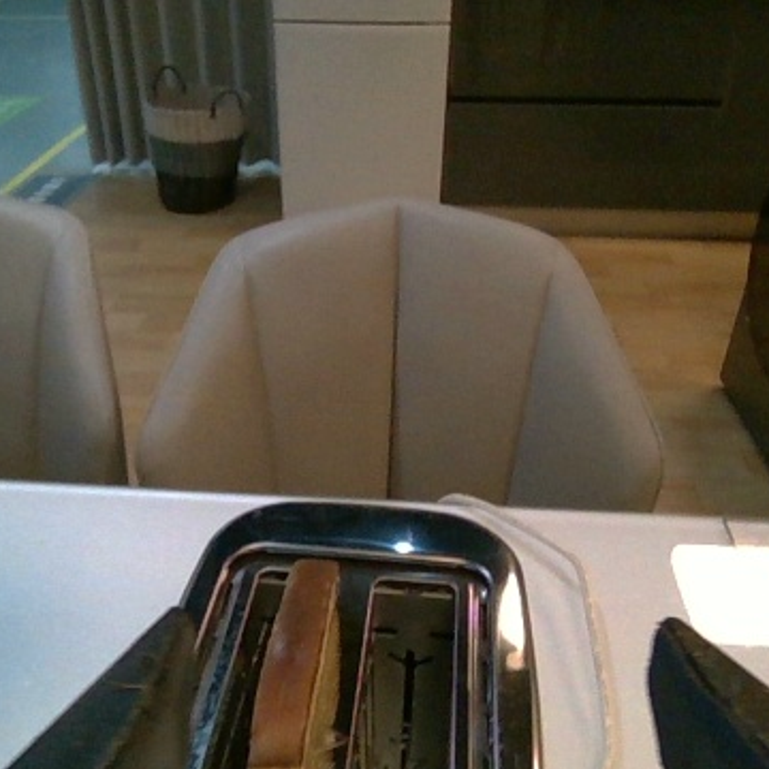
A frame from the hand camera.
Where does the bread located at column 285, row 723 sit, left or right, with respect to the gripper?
left
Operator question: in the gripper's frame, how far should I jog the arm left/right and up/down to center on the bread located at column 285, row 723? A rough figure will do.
left 1 inch; down 6 inches
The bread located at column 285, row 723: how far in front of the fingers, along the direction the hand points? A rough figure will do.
5 inches
